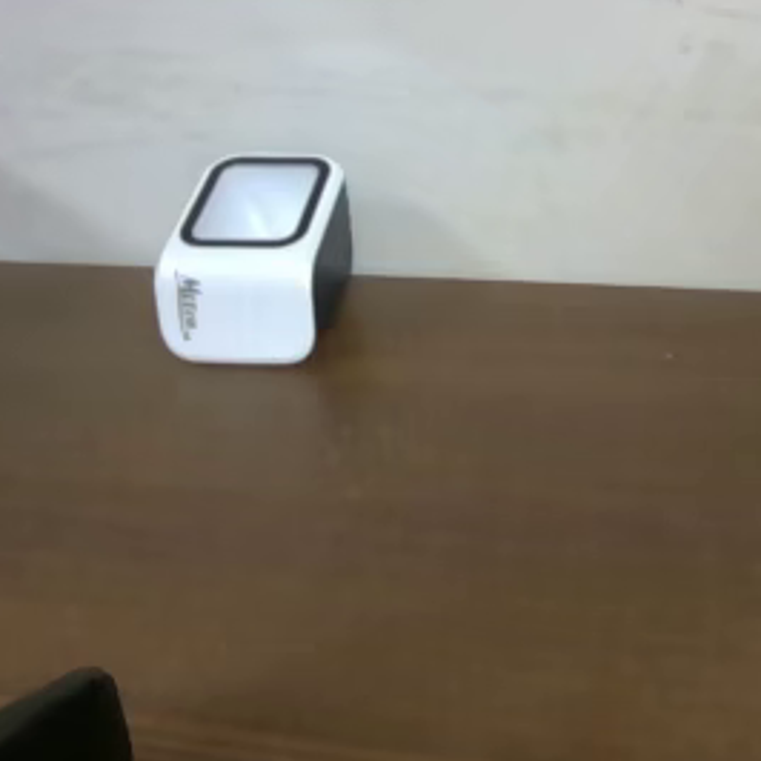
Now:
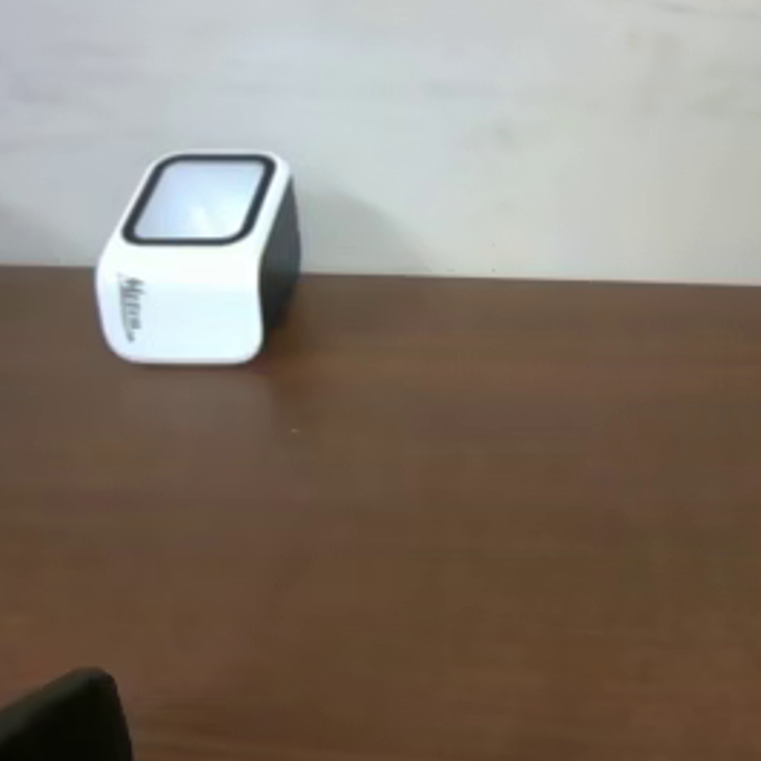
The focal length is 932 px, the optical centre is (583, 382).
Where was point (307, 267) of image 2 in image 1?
[358, 269]
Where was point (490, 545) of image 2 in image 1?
[537, 548]
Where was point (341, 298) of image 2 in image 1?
[393, 301]
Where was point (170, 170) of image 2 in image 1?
[227, 172]
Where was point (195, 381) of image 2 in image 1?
[248, 381]
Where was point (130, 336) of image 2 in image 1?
[186, 335]
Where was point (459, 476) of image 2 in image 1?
[506, 479]
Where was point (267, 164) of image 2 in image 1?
[322, 167]
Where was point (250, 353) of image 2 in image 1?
[301, 354]
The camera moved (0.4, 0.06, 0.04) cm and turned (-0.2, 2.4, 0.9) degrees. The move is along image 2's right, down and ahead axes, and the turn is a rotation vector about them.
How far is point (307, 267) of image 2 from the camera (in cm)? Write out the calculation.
In image 1: (358, 269)
Lens distortion: small
Corrected for the turn = (358, 269) rotated by (0.2, -2.4, -0.9) degrees = (314, 268)
Disparity in x = 314 - 307 = 7 px, too small to triangulate
Depth: about 64.6 cm
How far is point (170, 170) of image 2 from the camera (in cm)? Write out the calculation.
In image 1: (227, 172)
Lens distortion: small
Corrected for the turn = (227, 172) rotated by (0.2, -2.4, -0.9) degrees = (178, 171)
Disparity in x = 178 - 170 = 8 px, too small to triangulate
Depth: about 56.1 cm
